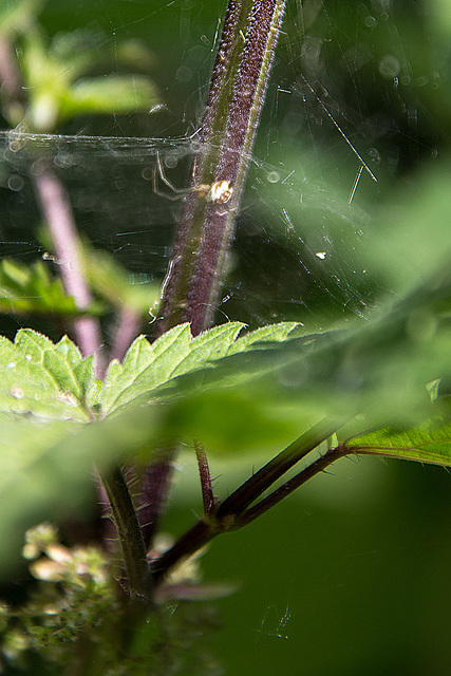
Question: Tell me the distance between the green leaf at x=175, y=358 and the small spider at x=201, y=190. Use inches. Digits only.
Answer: 1

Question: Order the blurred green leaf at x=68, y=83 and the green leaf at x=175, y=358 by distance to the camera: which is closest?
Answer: green leaf

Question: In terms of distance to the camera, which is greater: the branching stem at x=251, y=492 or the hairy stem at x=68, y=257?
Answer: hairy stem

